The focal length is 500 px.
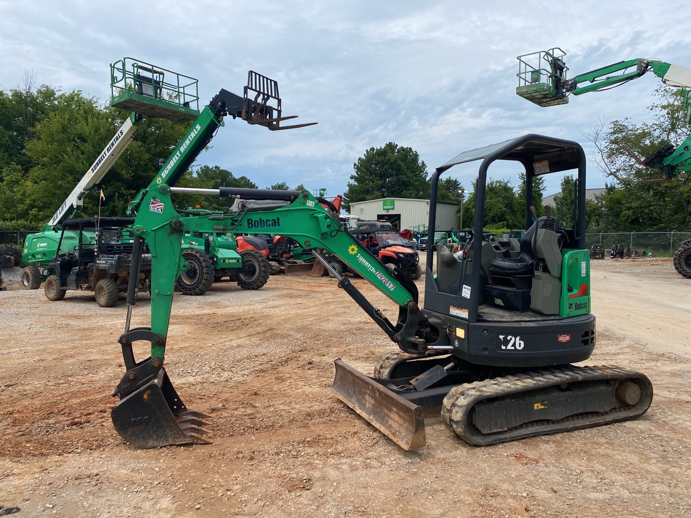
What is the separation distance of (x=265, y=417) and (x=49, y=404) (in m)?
2.46

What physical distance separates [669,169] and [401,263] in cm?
1155

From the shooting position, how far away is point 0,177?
1399 inches

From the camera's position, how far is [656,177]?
127 feet

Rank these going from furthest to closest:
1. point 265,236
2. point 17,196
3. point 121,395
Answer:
point 17,196, point 265,236, point 121,395

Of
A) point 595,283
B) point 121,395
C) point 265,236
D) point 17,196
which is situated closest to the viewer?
point 121,395

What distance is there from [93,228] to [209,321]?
180 inches

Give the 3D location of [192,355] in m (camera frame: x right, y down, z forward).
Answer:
(-2.38, 1.50, 7.73)

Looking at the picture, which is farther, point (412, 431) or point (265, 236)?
point (265, 236)

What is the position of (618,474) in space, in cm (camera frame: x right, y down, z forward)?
(218, 172, 398)

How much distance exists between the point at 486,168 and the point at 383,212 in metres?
53.4

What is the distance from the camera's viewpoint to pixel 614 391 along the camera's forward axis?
16.8ft

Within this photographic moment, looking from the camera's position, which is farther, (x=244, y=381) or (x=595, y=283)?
(x=595, y=283)

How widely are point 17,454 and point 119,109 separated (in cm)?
2509

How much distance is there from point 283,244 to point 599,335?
1408cm

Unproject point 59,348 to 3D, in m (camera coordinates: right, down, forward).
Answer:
(-4.68, 1.47, 8.15)

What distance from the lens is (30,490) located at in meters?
3.67

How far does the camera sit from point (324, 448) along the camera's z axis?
14.5 ft

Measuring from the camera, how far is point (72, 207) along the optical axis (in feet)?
60.3

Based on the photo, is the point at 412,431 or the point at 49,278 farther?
the point at 49,278

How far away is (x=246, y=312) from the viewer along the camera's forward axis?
11.7 meters

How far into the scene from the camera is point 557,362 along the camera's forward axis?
480 cm

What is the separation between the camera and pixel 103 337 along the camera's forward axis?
9.01m
